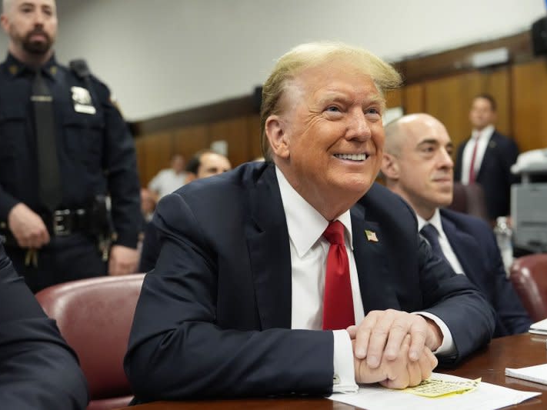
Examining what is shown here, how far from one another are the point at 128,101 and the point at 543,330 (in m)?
11.9

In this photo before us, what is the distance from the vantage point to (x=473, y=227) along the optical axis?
2.80 metres

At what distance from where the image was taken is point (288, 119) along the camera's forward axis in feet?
5.36

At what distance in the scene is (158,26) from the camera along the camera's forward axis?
1170 cm

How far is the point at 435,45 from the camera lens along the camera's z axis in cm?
789

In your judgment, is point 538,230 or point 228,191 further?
point 538,230

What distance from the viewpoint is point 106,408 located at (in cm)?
180

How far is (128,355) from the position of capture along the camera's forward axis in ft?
4.51

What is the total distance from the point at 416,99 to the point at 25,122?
6.06 meters

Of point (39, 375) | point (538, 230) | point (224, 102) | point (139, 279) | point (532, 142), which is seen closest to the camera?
point (39, 375)

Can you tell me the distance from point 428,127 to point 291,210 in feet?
5.50

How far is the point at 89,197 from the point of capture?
3070 millimetres

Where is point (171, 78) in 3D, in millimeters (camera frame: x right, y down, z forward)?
(-1706, -2133, 11714)

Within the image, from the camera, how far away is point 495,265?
8.83ft

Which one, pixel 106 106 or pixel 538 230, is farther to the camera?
pixel 538 230

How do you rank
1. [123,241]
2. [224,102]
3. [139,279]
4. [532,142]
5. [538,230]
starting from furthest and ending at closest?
[224,102], [532,142], [538,230], [123,241], [139,279]

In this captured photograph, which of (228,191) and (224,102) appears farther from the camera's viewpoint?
(224,102)

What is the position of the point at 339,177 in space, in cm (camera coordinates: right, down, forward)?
(15, -6, 158)

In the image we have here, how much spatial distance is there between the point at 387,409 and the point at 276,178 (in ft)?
2.33

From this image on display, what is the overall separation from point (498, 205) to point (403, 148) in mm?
4543

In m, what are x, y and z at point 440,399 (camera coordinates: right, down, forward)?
(0.28, 0.32, 1.16)

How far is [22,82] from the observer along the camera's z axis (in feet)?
9.88

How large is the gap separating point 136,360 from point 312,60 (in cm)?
77
